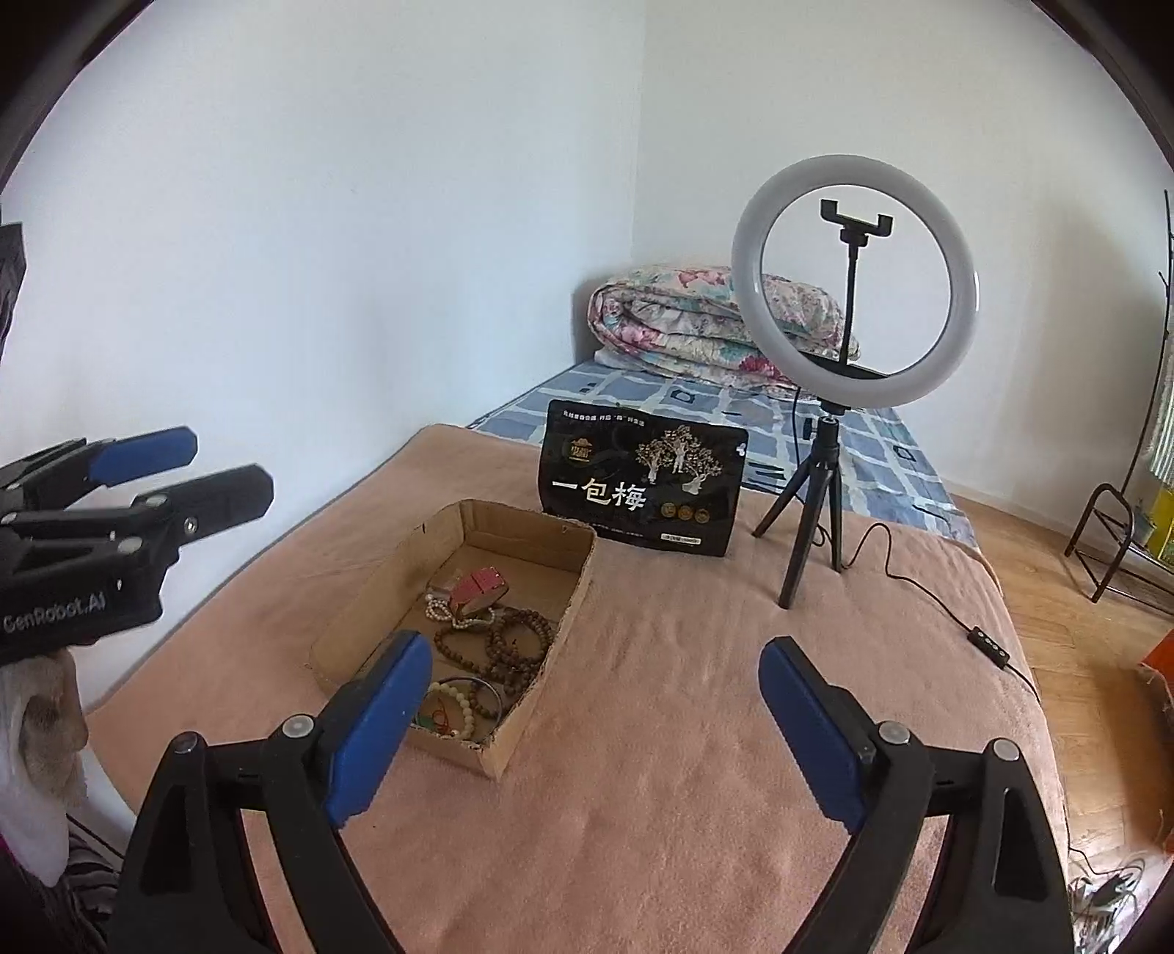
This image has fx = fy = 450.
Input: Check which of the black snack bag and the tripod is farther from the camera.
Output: the black snack bag
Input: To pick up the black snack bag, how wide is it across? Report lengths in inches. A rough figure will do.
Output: roughly 6 inches
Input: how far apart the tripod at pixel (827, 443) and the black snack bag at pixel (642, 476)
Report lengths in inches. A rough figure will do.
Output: roughly 8 inches
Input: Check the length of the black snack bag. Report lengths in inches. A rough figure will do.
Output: roughly 9 inches
